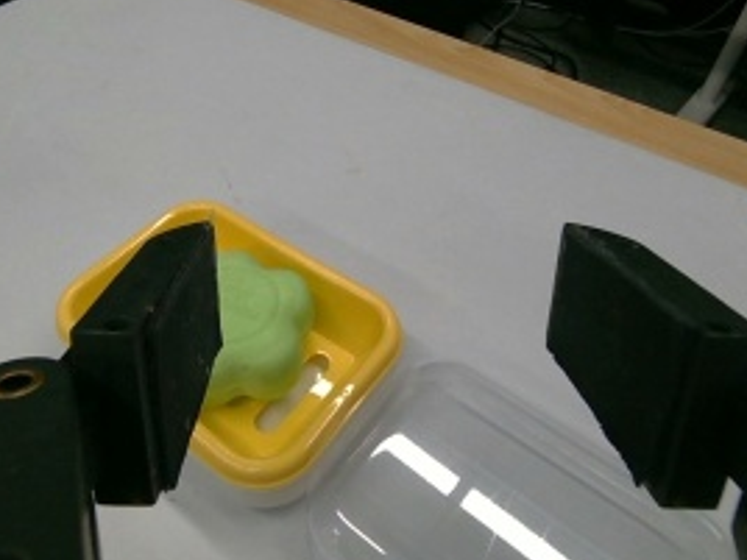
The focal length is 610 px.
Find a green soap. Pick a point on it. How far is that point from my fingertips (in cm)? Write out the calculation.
Where the fingertips would meet: at (381, 280), depth: about 11.2 cm
Green soap: at (266, 305), depth: about 23.6 cm
Ahead = object depth - fingertip depth = 23.6 - 11.2 = 12.4 cm
Right of the fingertips: about -3.5 cm
Down from the fingertips: about 1.7 cm
Total distance = sqrt(ahead^2 + right^2 + down^2) = sqrt(12.4^2 + (-3.5)^2 + 1.7^2) = 13.0 cm
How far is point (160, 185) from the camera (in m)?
0.353
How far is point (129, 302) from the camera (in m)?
0.075
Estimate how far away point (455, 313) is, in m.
0.287
